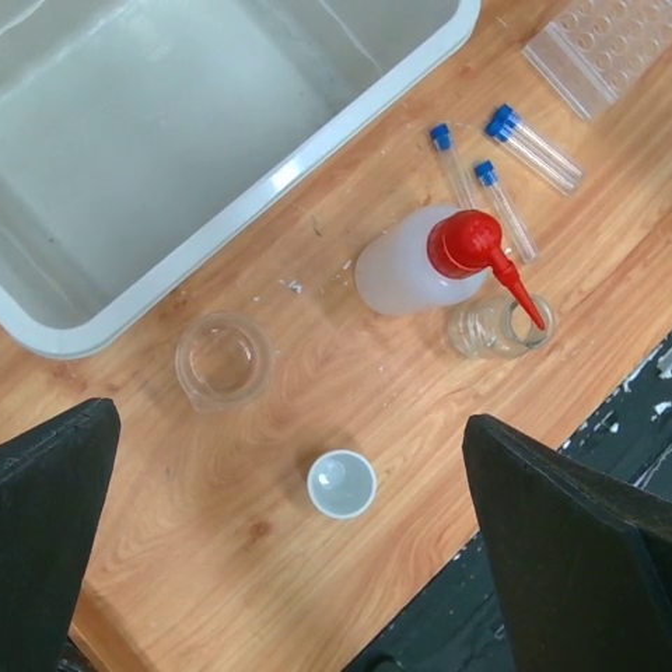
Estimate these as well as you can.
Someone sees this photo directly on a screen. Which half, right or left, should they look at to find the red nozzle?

Right

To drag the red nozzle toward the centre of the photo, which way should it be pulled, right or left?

Left

